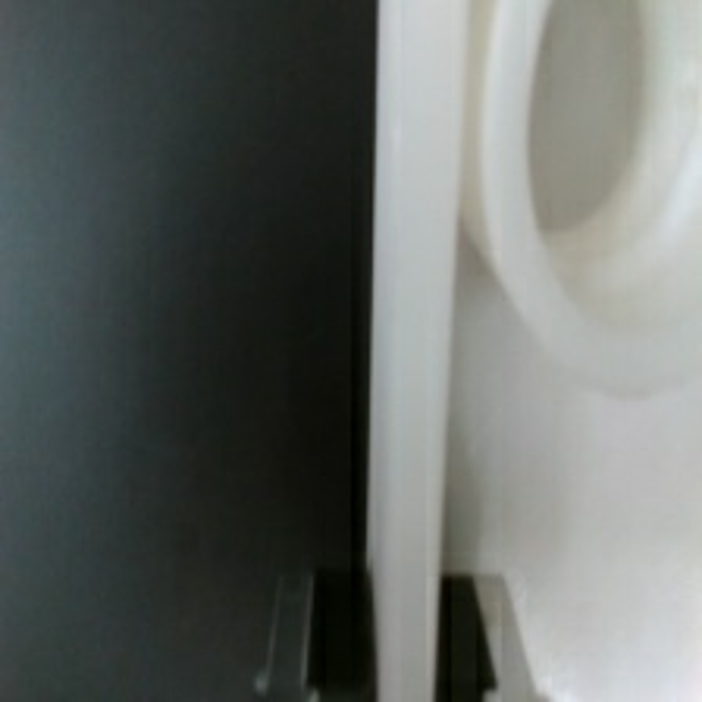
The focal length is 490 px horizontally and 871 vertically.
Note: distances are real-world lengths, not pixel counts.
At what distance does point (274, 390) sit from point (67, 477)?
1.81 inches

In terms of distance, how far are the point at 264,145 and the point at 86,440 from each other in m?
0.05

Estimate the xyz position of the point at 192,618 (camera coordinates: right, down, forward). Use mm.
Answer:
(-37, 35, 113)

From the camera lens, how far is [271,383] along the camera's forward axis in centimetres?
10.4

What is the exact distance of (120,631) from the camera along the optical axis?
11.3 centimetres

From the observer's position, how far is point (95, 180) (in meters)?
0.10

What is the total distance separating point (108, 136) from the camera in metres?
0.10

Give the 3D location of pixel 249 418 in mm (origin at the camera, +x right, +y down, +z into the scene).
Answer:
(-23, 9, 105)

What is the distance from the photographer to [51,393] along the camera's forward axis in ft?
0.34

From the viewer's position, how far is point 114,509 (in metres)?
0.11

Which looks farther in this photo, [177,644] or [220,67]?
[177,644]

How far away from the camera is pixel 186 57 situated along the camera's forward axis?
3.66 inches

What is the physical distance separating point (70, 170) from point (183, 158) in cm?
2.2

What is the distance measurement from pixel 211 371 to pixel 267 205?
2.3cm

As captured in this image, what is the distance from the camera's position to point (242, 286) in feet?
0.33

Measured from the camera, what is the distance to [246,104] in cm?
9.5

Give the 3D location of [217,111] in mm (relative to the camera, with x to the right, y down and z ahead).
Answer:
(-26, -25, 95)

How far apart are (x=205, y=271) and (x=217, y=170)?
0.01 meters

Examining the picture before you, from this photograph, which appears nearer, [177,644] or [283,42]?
[283,42]

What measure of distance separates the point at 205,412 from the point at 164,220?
2.4 centimetres
